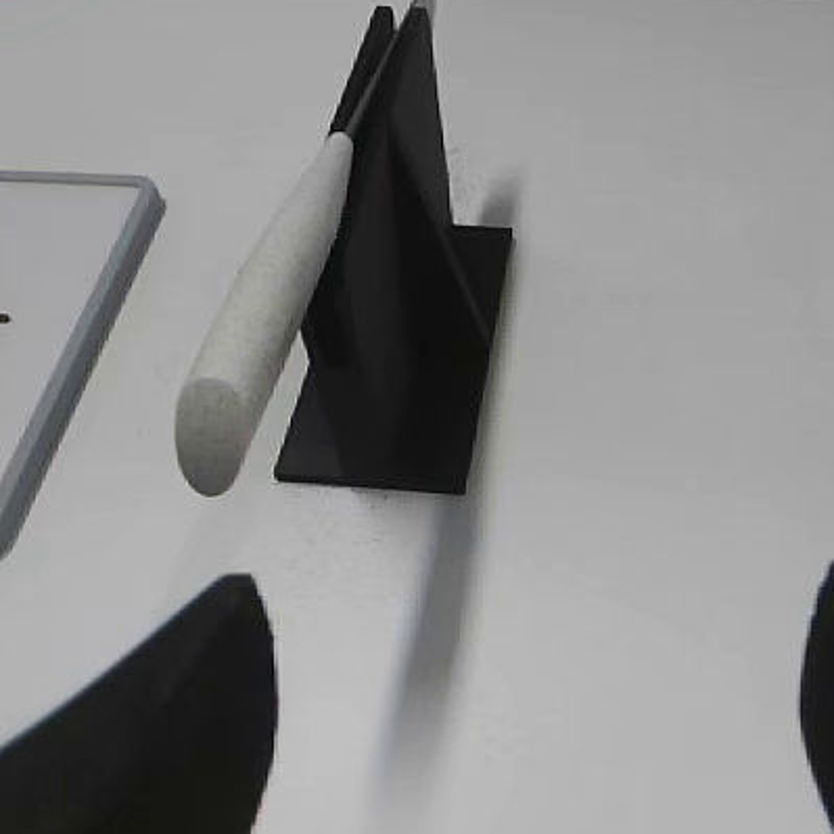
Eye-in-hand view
(1) At which pixel can you see a stand, and how far away, in cm?
Solution: (x=396, y=350), 40.3 cm
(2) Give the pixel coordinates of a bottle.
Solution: can't see any bottle
